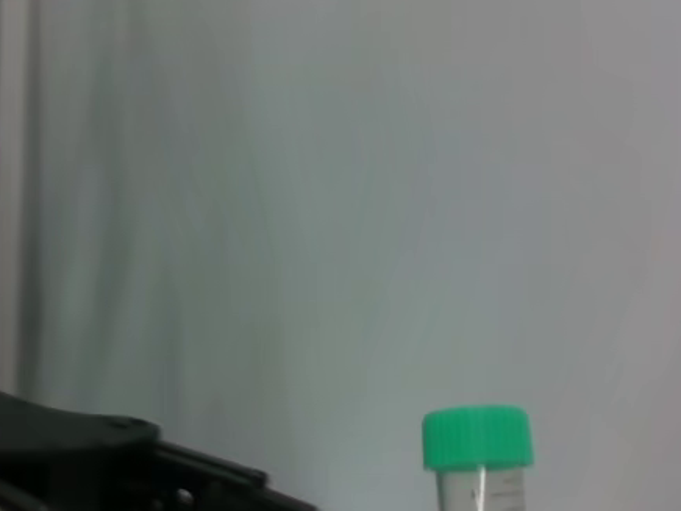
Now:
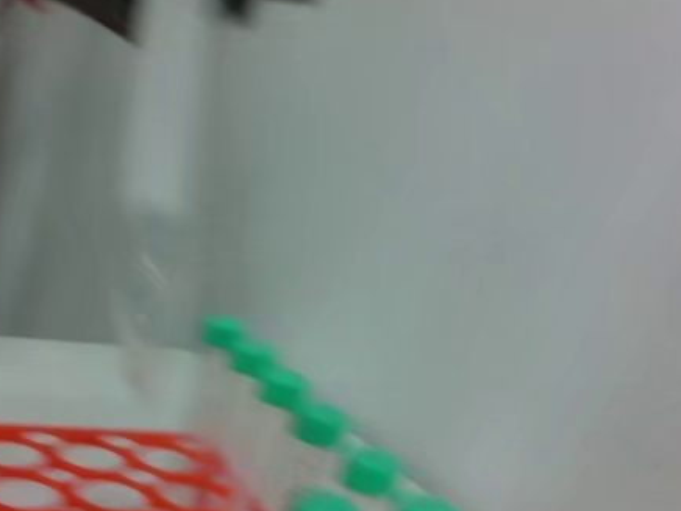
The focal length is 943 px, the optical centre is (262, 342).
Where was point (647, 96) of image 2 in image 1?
[645, 254]
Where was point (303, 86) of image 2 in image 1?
[322, 252]
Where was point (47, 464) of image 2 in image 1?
out of view
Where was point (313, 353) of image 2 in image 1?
out of view
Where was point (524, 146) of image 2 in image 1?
[536, 304]
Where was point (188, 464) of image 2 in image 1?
out of view
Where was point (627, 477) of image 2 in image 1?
out of view
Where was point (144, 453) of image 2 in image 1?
out of view
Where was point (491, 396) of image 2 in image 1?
out of view
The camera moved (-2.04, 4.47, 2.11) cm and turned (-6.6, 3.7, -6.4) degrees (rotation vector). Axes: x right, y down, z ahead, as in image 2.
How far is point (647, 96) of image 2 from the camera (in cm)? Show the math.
Same point in image 1: (645, 254)
Lens distortion: small
Corrected for the turn = (645, 254) rotated by (6.6, -3.7, 6.4) degrees = (594, 186)
Parallax in y = 186 - 96 = 90 px
Pixels from centre = 186 - 342 = -156 px
Depth = (focal length · move down - pixels from centre · move ahead) / parallax = (943 · 4.47 - (-156) · 2.11) / 90 = (4215.21 - (-329.16)) / 90 = 4544.37 / 90 = 50.5 cm
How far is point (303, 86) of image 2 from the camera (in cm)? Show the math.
Same point in image 1: (322, 252)
Lens distortion: small
Corrected for the turn = (322, 252) rotated by (6.6, -3.7, 6.4) degrees = (278, 145)
Parallax in y = 145 - 86 = 59 px
Pixels from centre = 145 - 342 = -197 px
Depth = (focal length · move down - pixels from centre · move ahead) / parallax = (943 · 4.47 - (-197) · 2.11) / 59 = (4215.21 - (-415.67)) / 59 = 4630.88 / 59 = 78.5 cm
